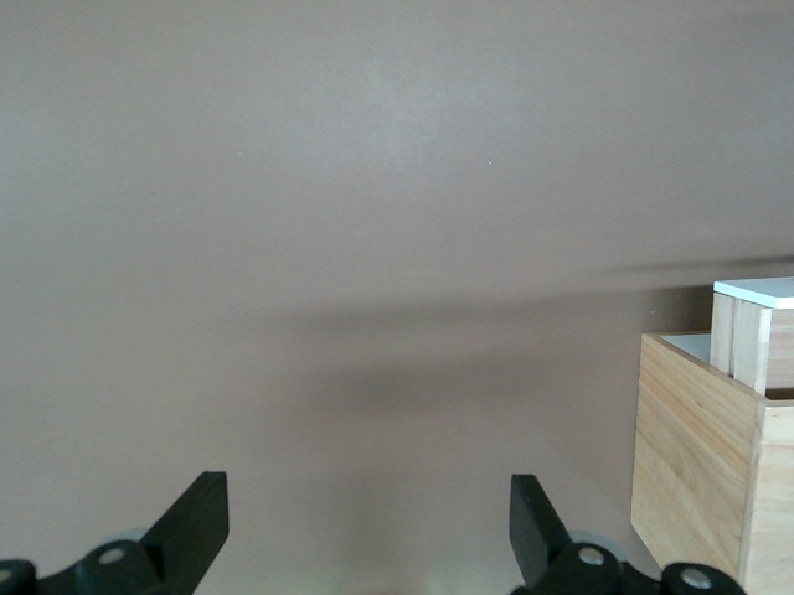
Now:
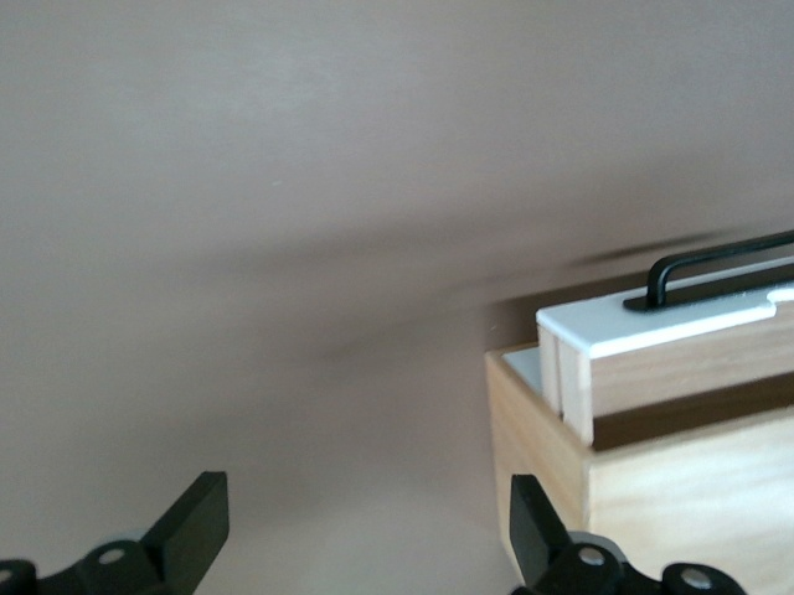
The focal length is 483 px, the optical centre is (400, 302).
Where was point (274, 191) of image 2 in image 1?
[486, 166]
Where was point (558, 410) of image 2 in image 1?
[728, 370]
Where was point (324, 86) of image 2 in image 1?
[541, 85]
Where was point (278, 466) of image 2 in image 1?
[443, 405]
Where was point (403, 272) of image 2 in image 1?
[581, 248]
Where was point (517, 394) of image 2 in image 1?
[680, 362]
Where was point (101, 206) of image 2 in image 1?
[354, 164]
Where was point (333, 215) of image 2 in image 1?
[530, 191]
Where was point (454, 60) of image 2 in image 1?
[654, 70]
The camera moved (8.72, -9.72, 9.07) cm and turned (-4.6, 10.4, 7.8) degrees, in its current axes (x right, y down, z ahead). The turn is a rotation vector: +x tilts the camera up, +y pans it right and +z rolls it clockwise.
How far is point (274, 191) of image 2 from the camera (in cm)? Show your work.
In image 1: (486, 166)
Lens distortion: small
Corrected for the turn = (486, 166) rotated by (4.6, -10.4, -7.8) degrees = (377, 120)
Parallax in x = 377 - 274 = 103 px
Pixels from centre = 377 - 400 = -23 px
Depth = (focal length × move right - pixels from centre × move ahead) / parallax = (483 × 8.72 - (-23) × 9.07) / 103 = (4211.76 - (-208.61)) / 103 = 4420.37 / 103 = 42.9 cm
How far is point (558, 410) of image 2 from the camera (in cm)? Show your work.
In image 1: (728, 370)
Lens distortion: small
Corrected for the turn = (728, 370) rotated by (4.6, -10.4, -7.8) degrees = (615, 291)
Parallax in y = 291 - 410 = -119 px
Pixels from centre = 291 - 302 = -11 px
Depth = (focal length × move down - pixels from centre × move ahead) / parallax = (483 × (-9.72) - (-11) × 9.07) / (-119) = (-4694.76 - (-99.77)) / (-119) = -4594.99 / (-119) = 38.6 cm
